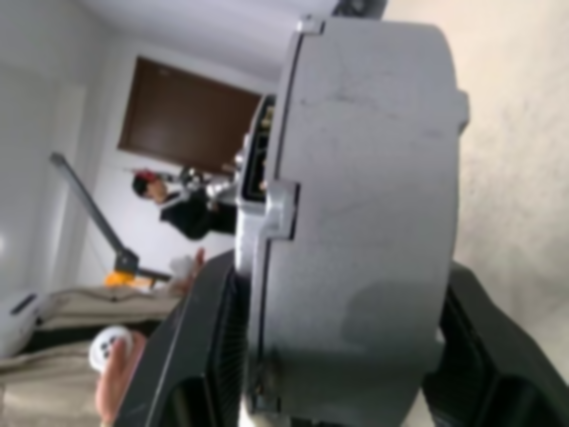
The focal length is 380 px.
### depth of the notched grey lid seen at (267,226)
~6.6 centimetres

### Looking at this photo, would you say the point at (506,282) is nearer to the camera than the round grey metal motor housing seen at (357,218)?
No

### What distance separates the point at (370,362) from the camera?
~6.5 centimetres

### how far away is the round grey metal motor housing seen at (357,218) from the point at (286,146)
~1.8 centimetres

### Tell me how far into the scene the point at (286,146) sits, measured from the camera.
~6.9 centimetres

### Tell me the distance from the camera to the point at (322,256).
~6.4 centimetres

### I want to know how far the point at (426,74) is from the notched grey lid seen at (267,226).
~4.4 centimetres

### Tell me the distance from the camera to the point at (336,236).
~6.4 centimetres

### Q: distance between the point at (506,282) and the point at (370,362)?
~20.1 centimetres

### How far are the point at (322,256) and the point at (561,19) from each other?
~27.6 centimetres

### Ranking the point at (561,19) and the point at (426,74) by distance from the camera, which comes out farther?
The point at (561,19)

